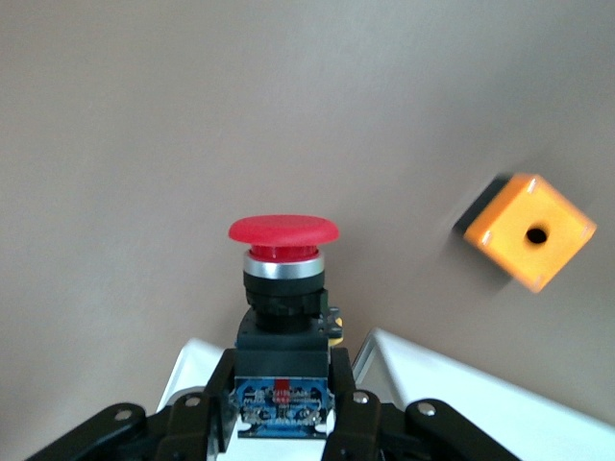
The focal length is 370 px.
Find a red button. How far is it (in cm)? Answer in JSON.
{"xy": [279, 237], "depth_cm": 13.1}
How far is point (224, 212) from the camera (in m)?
0.386
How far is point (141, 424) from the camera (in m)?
0.108
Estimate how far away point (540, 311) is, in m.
0.405
